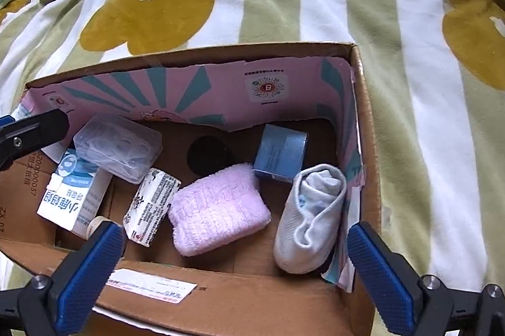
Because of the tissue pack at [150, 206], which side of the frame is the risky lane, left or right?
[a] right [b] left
[b]
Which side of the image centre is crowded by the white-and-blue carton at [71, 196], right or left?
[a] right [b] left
[b]
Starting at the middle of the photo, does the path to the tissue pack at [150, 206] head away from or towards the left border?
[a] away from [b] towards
[b]
